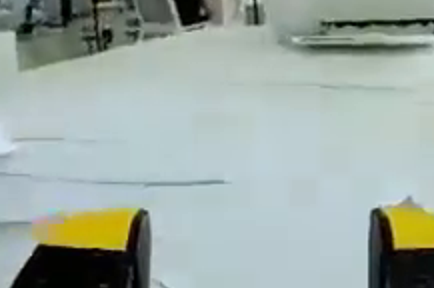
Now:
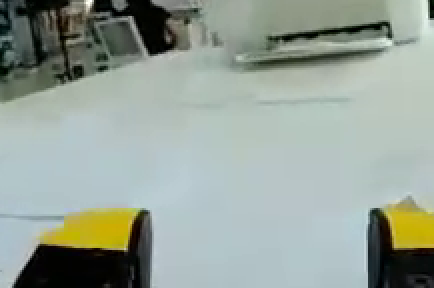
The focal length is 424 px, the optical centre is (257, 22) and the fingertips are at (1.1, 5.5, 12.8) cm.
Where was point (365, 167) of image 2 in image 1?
[401, 163]
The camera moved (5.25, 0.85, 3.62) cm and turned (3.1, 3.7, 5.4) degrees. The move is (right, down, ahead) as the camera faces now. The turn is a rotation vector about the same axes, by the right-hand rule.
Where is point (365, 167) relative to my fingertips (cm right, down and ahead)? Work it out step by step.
Same point in image 1: (401, 163)
Lens distortion: too large to triangulate
Depth by eye: about 25.6 cm
Right of the camera: about 7.0 cm
Down from the camera: about 9.4 cm
From the fingertips = (right, down, depth) - fingertips = (7.0, 9.4, 25.6) - (1.1, 5.5, 12.8) = (5.9, 3.9, 12.8) cm
Between the fingers? no
